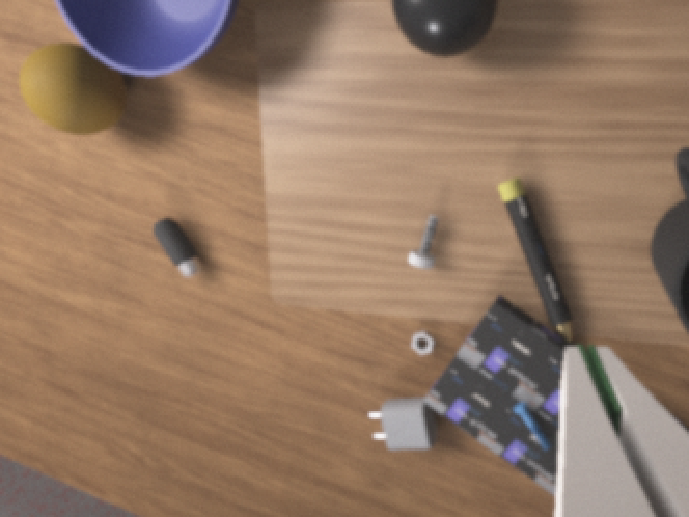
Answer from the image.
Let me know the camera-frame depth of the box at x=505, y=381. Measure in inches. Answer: 15.3
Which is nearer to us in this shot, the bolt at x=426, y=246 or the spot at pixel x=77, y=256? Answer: bolt at x=426, y=246
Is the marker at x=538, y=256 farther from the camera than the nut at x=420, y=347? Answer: No
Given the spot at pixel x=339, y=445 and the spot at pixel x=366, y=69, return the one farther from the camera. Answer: spot at pixel x=339, y=445
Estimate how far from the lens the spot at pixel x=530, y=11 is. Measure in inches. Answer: 13.7
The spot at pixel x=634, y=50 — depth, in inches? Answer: 12.8
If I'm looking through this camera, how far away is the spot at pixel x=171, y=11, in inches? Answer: 18.0
